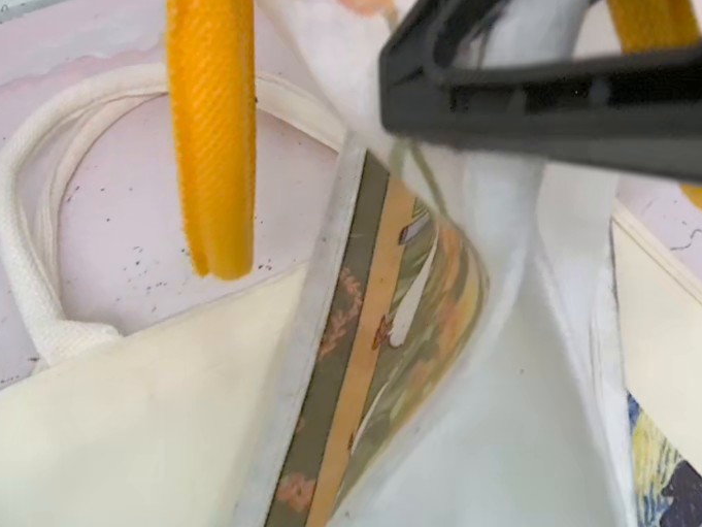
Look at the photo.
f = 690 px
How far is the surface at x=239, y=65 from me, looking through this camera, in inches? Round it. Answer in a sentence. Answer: The estimated depth of the surface at x=239, y=65 from the camera is 6in.
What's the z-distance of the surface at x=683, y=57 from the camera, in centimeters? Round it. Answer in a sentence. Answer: Measured from the camera, the surface at x=683, y=57 is 6cm away.
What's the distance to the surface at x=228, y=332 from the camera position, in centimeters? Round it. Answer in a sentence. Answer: The distance from the camera to the surface at x=228, y=332 is 34cm.
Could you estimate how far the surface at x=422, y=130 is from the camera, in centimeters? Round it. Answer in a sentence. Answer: Looking through the camera, the surface at x=422, y=130 is about 10cm away.
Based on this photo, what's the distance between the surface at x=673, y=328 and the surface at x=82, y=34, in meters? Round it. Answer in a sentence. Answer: The real-world distance between the surface at x=673, y=328 and the surface at x=82, y=34 is approximately 0.41m.
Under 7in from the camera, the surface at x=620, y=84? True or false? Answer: True.
